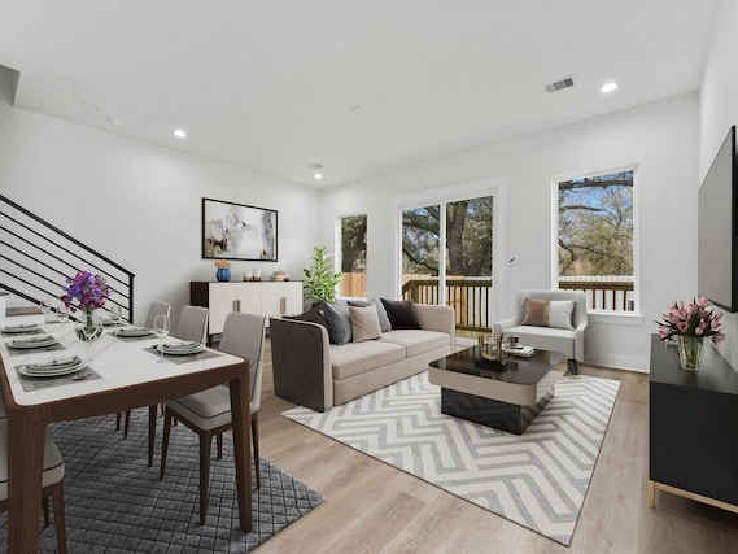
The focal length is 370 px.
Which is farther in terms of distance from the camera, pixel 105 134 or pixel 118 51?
pixel 105 134

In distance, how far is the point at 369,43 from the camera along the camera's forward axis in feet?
9.40

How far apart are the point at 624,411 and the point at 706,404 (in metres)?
1.48

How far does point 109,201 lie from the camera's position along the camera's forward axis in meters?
4.65

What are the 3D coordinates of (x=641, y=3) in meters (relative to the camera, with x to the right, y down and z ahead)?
(1.78, -1.80, 2.53)

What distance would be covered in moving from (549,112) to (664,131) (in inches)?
44.1

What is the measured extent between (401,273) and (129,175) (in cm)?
419

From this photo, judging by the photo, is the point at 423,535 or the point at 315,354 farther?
the point at 315,354

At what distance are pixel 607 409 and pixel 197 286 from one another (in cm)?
493

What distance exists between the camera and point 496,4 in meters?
2.50

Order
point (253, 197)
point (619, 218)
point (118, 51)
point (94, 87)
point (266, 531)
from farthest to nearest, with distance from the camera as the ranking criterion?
point (253, 197) → point (619, 218) → point (94, 87) → point (118, 51) → point (266, 531)

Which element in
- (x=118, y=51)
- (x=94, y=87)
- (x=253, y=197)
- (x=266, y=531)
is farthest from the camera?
(x=253, y=197)

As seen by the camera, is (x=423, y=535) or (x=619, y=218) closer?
(x=423, y=535)

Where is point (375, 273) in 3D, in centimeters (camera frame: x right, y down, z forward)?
(10, -7, 657)

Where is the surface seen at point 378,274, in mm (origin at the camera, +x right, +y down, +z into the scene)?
(144, -44, 6530)

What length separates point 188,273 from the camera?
5440 mm

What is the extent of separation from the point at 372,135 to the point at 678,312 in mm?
3749

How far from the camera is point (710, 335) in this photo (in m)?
1.96

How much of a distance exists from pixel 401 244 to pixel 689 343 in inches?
180

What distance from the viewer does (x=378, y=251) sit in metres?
6.53

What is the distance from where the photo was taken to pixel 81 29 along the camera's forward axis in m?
2.64

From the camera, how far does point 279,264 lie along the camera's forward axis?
21.9ft

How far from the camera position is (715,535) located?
159 cm
